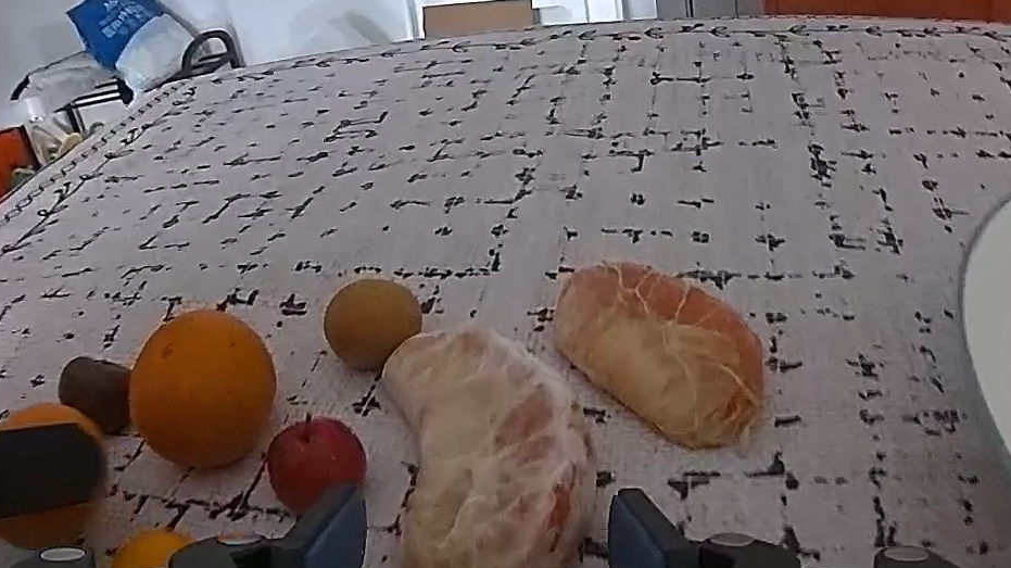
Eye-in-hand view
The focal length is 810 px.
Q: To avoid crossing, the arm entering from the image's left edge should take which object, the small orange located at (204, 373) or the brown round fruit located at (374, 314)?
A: The small orange
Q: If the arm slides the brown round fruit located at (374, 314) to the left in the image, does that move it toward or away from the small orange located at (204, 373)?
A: Toward
